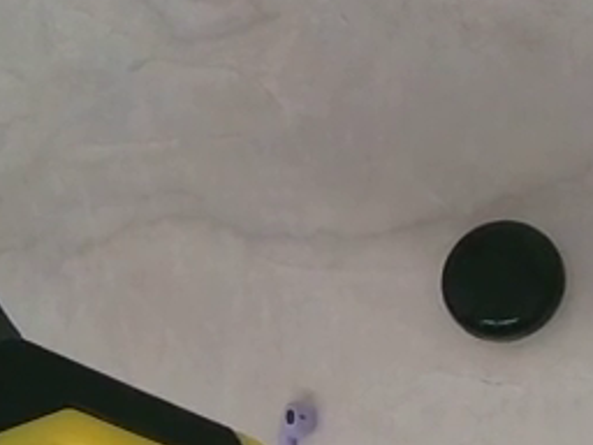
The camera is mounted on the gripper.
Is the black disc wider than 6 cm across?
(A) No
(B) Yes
A
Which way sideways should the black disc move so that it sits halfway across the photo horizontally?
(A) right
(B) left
B
